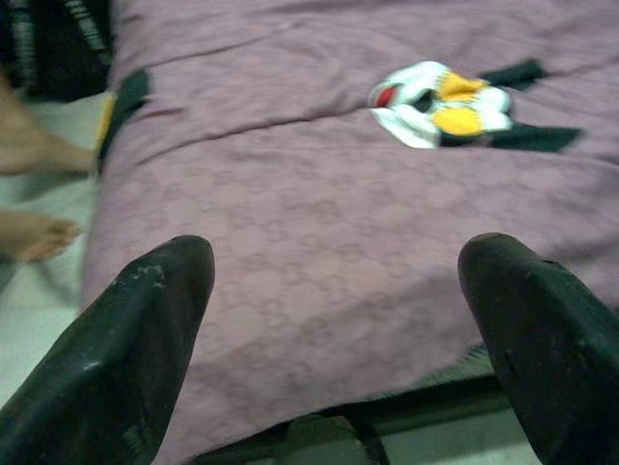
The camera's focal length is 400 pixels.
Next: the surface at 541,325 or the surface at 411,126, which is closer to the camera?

The surface at 541,325

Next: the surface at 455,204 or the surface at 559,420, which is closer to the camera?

The surface at 559,420

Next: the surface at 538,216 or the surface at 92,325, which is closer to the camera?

The surface at 92,325

